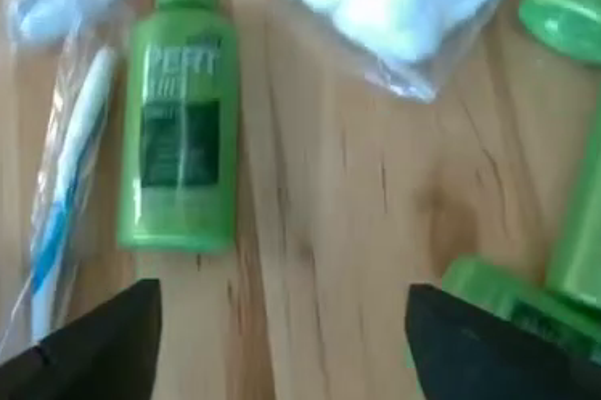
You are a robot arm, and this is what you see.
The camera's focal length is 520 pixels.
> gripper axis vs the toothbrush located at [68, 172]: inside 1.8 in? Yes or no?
No.
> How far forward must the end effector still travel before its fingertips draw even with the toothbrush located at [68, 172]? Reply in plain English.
Counting only the direction the gripper points, the toothbrush located at [68, 172] is ahead of the jaw tips by 0.091 m.
